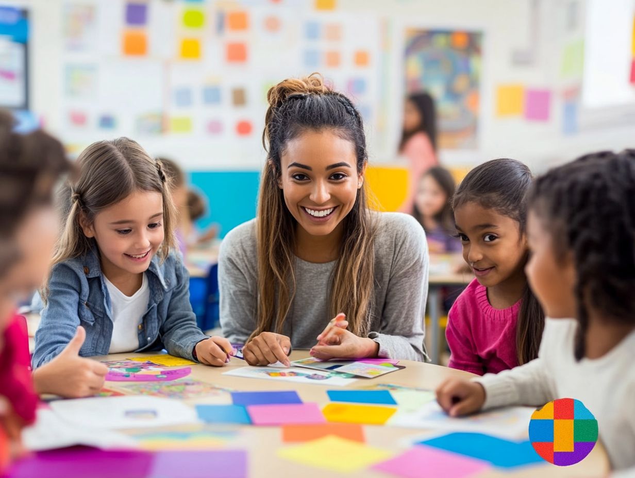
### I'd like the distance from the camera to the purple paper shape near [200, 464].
44.5 inches

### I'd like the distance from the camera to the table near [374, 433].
48.9 inches

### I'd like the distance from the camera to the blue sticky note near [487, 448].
46.9 inches

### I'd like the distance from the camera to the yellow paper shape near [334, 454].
46.1 inches

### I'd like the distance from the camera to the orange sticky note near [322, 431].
49.0 inches

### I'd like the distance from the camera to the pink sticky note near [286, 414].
51.3 inches

